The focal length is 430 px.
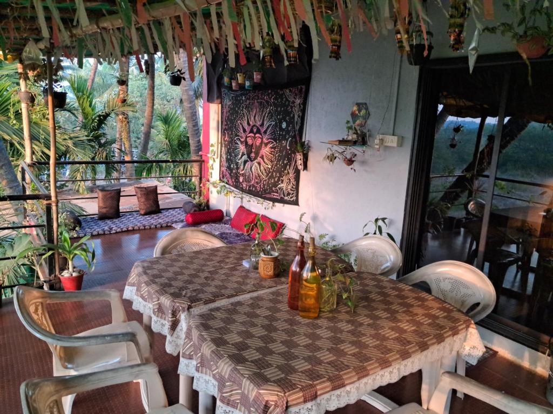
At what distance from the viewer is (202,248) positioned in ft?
10.3

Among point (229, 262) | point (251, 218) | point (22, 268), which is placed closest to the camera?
point (229, 262)

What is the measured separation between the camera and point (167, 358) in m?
2.96

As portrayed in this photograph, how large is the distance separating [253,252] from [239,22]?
126 cm

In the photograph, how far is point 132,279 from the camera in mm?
2443

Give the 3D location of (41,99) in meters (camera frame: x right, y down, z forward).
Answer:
(-3.55, -1.62, 6.57)

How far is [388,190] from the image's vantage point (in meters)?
3.88

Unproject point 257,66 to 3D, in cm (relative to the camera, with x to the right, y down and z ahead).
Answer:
(-22, -167, 514)

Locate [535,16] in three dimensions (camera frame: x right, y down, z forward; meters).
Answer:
(1.65, -1.21, 2.75)

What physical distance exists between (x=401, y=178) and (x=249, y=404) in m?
2.73

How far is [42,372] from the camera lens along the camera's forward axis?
109 inches

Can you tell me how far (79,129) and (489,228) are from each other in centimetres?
703

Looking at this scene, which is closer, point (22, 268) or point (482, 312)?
point (482, 312)

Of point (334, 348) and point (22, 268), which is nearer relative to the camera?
point (334, 348)

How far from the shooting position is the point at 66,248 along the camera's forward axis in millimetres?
3865

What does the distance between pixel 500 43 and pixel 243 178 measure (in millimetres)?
3612

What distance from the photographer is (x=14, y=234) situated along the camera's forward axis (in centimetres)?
546

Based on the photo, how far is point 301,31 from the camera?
4.41 m

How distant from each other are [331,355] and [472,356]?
0.80 metres

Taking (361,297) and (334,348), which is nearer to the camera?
(334,348)

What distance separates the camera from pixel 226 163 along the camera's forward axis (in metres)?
6.45

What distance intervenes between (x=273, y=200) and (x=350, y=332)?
3570 mm

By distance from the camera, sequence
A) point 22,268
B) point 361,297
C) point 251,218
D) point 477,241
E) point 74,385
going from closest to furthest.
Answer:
1. point 74,385
2. point 361,297
3. point 477,241
4. point 22,268
5. point 251,218
